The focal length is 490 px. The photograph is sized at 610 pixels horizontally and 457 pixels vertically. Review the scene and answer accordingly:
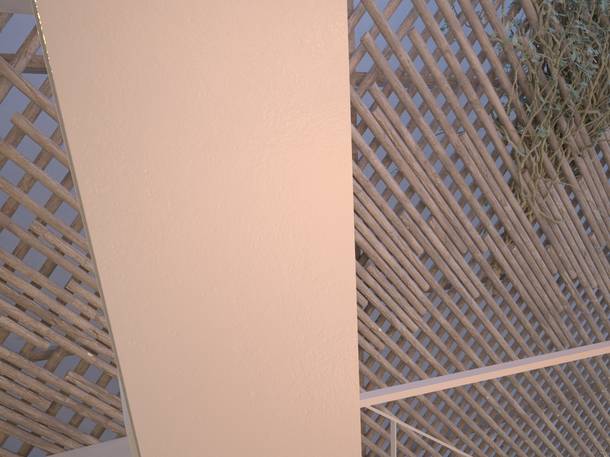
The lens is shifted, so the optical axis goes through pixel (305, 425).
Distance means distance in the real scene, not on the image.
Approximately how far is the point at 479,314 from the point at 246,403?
217cm

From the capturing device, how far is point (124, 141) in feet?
0.78

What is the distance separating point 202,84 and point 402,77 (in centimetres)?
194

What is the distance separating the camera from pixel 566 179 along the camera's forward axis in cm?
226

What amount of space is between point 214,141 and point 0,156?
1.44m

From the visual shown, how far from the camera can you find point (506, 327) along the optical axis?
238cm

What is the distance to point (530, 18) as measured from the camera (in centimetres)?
189

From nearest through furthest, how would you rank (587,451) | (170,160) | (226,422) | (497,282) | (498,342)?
(170,160)
(226,422)
(497,282)
(498,342)
(587,451)

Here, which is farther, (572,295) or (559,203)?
(572,295)

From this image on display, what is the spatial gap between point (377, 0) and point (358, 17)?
5.89ft

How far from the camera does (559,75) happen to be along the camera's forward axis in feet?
6.65

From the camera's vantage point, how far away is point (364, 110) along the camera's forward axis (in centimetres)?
169

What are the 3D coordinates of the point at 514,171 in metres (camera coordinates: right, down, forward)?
(0.89, -1.08, 2.08)

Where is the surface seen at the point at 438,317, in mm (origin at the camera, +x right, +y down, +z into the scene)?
(585, -472, 2143)

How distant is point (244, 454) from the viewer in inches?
12.7

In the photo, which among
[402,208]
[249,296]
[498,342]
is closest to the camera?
[249,296]

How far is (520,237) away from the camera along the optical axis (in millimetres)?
2233

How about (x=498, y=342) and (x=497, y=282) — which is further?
(x=498, y=342)

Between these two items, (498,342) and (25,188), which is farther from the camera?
(498,342)

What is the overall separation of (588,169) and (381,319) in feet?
4.15

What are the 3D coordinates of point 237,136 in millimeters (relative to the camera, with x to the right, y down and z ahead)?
(-35, -151, 256)

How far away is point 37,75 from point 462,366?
2.60m

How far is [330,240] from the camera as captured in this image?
0.96 feet
